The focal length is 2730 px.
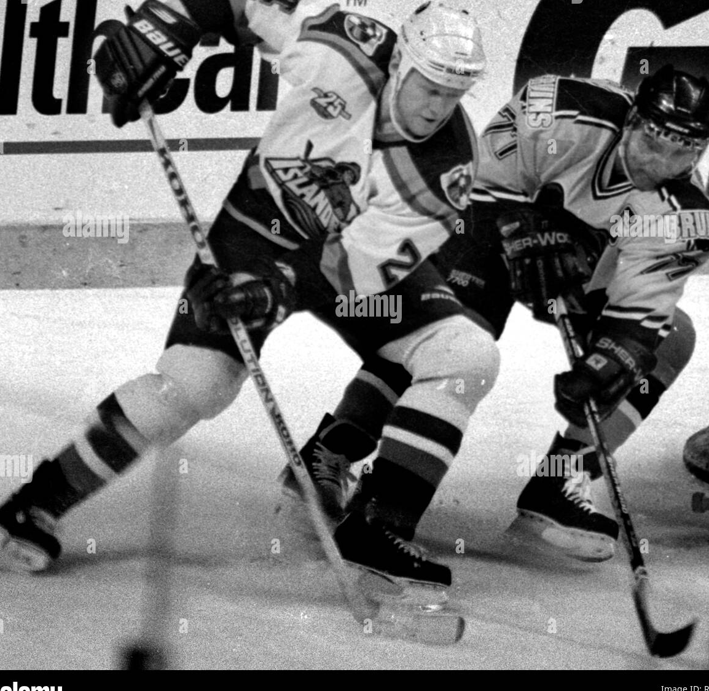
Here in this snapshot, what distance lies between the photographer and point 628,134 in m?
5.26

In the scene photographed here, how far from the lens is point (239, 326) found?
4.83 meters

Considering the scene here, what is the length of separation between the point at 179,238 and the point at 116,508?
1.48 meters

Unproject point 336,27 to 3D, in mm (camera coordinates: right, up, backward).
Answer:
(-32, 581, -4994)

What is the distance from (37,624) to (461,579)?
0.93 m

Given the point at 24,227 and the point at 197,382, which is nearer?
the point at 197,382

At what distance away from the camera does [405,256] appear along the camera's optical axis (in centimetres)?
506

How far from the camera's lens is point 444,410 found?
480 centimetres

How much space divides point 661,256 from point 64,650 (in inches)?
57.6

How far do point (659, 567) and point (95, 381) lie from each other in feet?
4.93

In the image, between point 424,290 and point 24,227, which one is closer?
point 424,290

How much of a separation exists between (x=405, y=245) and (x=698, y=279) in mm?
1978

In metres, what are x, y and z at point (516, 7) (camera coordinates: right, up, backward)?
(0.40, 0.84, -6.80)

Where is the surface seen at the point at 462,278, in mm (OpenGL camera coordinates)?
(220, 137, -5569)

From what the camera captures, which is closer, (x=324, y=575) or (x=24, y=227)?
(x=324, y=575)

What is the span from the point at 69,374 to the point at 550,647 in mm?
1896

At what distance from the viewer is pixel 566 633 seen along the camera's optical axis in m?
4.76

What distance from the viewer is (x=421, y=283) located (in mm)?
5120

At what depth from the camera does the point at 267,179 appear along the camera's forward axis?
203 inches

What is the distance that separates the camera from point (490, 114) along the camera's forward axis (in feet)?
22.1

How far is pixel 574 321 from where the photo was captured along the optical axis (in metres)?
5.57
